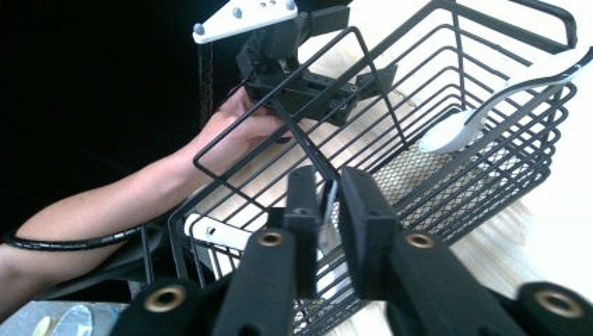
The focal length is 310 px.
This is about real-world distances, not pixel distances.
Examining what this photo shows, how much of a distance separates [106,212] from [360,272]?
1.046 ft

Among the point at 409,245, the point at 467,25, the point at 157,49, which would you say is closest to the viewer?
the point at 409,245

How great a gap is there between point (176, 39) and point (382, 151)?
0.921 metres

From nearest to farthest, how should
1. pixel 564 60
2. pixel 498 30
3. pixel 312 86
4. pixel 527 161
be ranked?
1. pixel 564 60
2. pixel 498 30
3. pixel 527 161
4. pixel 312 86

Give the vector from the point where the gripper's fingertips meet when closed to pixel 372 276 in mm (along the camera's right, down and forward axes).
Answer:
(10, 20, -38)

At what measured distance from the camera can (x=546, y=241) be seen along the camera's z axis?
195mm

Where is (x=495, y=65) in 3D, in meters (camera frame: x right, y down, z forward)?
(0.177, -0.091, 0.268)

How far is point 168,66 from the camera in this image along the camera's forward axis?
1.023m

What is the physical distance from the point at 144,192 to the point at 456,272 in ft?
1.022

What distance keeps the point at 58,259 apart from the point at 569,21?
1.416 ft

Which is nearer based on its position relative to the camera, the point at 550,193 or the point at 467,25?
the point at 550,193

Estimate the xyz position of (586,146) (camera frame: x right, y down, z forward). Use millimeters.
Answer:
(200, -15, 208)

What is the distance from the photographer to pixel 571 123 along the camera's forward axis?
0.715 ft

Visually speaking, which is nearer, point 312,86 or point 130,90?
point 312,86

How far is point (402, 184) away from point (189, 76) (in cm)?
100.0

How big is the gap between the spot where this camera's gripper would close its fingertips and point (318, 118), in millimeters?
145

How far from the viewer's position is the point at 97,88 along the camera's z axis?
97.8 centimetres

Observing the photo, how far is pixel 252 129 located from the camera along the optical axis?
10.72 inches

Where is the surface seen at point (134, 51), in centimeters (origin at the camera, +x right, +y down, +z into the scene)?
(-50.3, -36.4, 94.3)

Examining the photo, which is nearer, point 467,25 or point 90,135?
point 467,25

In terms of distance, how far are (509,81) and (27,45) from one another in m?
1.109

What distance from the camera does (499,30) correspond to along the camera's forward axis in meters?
0.136

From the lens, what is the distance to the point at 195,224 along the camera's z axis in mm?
206

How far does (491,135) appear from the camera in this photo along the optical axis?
0.377ft

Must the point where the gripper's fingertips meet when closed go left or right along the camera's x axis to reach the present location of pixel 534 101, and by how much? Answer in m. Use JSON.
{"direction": "right", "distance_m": 0.081}

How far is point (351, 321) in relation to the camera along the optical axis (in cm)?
23.1

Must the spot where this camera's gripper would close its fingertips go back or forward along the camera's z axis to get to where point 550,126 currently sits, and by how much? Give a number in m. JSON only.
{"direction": "forward", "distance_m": 0.039}
